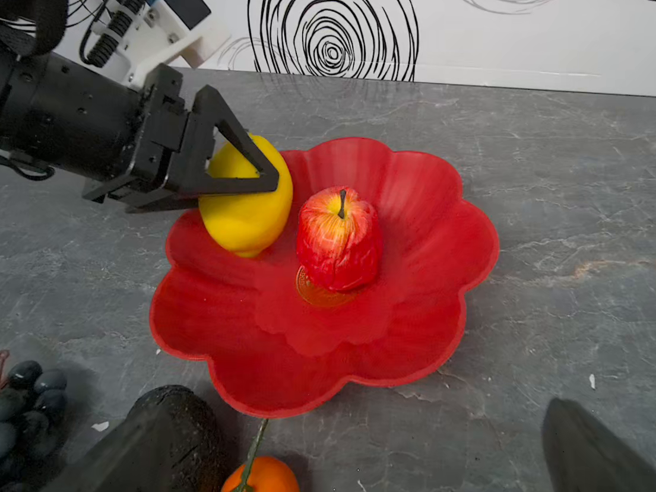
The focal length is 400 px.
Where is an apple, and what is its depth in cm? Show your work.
Pixel: (339, 232)
Endpoints: (296, 247), (379, 230)
Size in the image = √((379 - 296)² + (247 - 230)²) = 85 px
True size ≈ 6.4 cm
Depth = focal length · true size / size in the image = 400 · 6.4 / 85 = 30.1 cm
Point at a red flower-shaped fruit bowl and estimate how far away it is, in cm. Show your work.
Pixel: (283, 343)
Endpoints: (150, 323), (492, 225)
Size in the image = √((492 - 150)² + (323 - 225)²) = 356 px
True size ≈ 24.2 cm
Depth = focal length · true size / size in the image = 400 · 24.2 / 356 = 27.2 cm
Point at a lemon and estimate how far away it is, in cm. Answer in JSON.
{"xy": [244, 219], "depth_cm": 28.6}
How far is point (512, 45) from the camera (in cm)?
56.0
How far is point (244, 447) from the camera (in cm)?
24.5
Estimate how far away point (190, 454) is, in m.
0.201
